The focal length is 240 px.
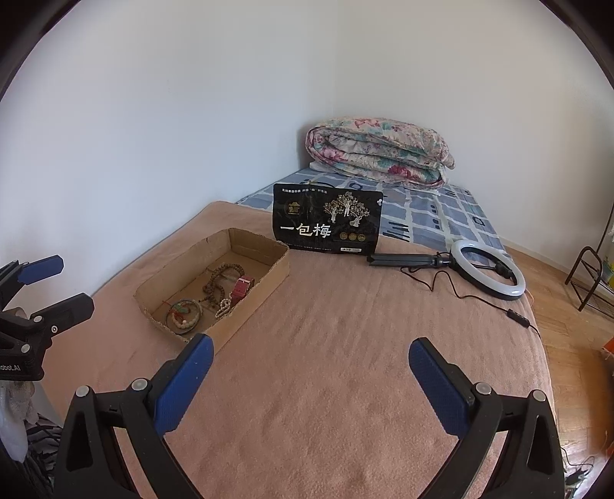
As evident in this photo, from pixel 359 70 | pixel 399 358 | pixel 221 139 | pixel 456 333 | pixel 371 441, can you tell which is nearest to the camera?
pixel 371 441

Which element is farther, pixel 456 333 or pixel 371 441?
pixel 456 333

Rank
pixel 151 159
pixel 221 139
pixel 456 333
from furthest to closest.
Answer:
pixel 221 139 > pixel 151 159 > pixel 456 333

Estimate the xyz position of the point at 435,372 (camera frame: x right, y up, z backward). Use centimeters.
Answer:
(5.1, -4.3, -8.0)

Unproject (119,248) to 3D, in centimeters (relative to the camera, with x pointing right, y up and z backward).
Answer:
(-46.6, 4.4, -44.1)

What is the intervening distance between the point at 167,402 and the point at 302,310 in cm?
33.7

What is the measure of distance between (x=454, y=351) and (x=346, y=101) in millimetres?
1593

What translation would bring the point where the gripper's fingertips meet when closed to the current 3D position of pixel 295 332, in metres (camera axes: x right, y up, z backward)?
(-0.023, -0.066, -0.228)

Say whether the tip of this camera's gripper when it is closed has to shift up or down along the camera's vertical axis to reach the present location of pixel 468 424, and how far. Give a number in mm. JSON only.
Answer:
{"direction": "down", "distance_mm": 16}

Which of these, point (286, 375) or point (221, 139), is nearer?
point (286, 375)

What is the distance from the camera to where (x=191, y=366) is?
0.084m

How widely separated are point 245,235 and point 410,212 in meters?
0.622

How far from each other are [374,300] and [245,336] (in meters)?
0.234

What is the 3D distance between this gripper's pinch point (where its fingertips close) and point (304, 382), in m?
0.199

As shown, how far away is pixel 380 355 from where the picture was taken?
0.326 meters

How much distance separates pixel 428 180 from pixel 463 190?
46.4cm

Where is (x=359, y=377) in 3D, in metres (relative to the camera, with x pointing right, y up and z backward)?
(0.070, -0.154, -0.296)

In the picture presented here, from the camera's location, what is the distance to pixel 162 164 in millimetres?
490

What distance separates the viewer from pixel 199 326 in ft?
1.132

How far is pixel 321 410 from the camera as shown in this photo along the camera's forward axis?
0.256 metres

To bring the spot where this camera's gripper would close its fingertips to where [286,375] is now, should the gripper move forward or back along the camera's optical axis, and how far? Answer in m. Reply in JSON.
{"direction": "forward", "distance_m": 0.167}

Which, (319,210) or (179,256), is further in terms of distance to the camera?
(319,210)

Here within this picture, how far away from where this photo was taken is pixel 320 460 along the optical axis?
0.202 metres

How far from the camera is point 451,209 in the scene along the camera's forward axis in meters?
0.901

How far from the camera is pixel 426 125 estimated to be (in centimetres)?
119.5

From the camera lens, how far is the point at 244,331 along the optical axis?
0.354 metres

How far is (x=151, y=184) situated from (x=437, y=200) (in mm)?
1114
